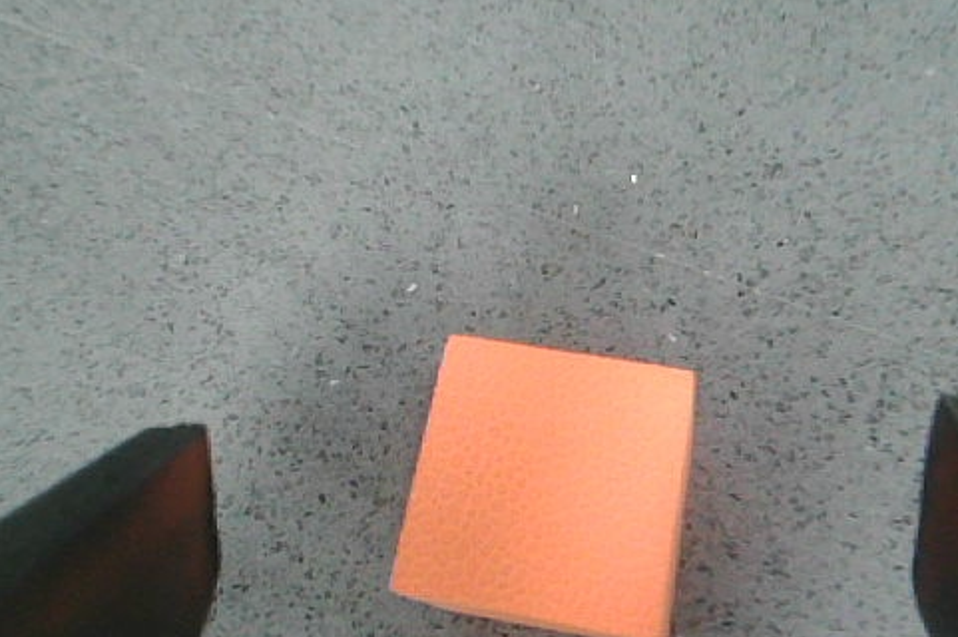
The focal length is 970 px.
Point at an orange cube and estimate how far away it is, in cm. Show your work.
Position in the image: (546, 500)
Endpoints: (527, 623), (578, 355)
Size in the image = √((578 - 527)² + (623 - 355)²) = 273 px
Real size ≈ 6.0 cm
Distance = focal length · real size / size in the image = 970 · 6.0 / 273 = 21.3 cm
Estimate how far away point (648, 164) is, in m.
0.321
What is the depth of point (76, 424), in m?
0.304
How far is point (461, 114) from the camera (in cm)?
33.8
